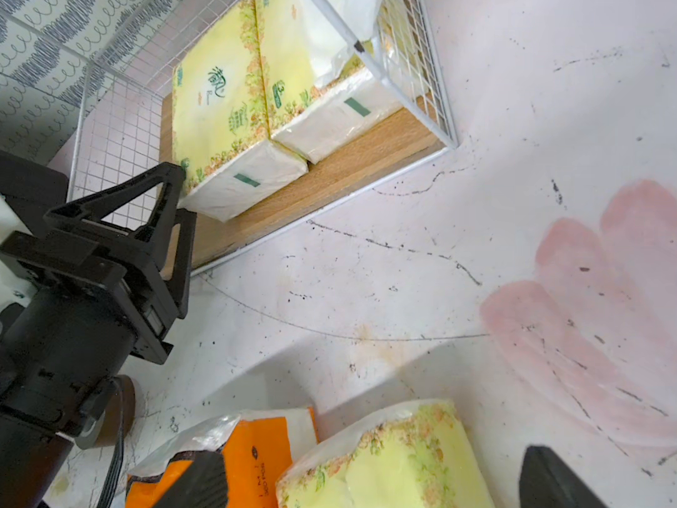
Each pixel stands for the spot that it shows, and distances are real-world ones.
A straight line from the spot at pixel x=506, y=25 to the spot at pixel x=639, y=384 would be 19.1 centimeters long.
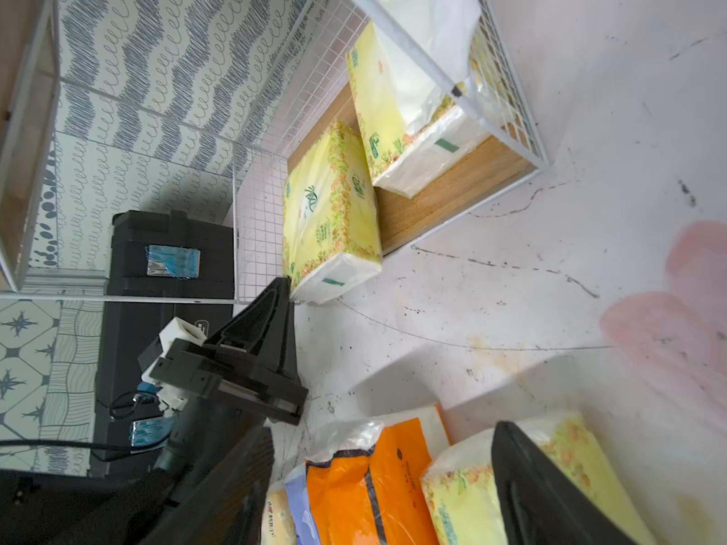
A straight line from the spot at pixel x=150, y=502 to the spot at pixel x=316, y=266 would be 16.5 centimeters long.
